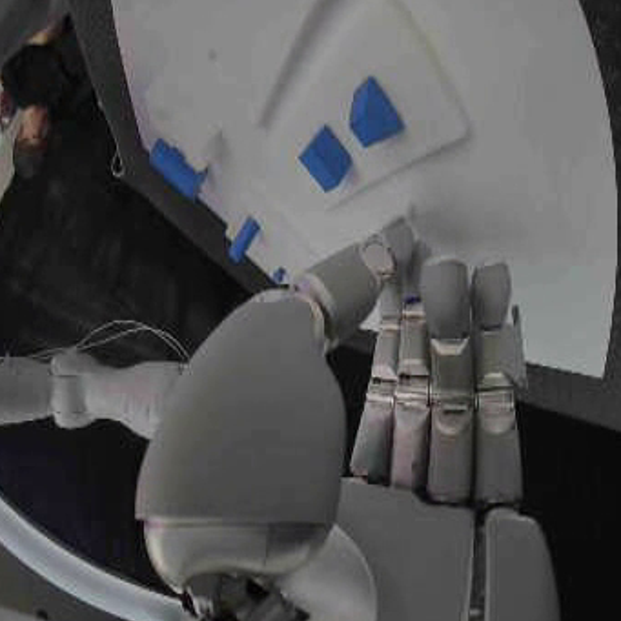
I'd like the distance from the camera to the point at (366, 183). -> ~5.0 in
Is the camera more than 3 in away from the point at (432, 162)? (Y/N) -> Y
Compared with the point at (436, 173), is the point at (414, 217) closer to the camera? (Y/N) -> N
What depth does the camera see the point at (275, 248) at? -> ~11.1 in
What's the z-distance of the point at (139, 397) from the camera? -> ~14.0 in
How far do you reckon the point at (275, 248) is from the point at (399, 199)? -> ~6.9 in
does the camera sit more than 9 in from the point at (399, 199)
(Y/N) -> N
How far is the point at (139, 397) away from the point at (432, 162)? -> ~18.3 in
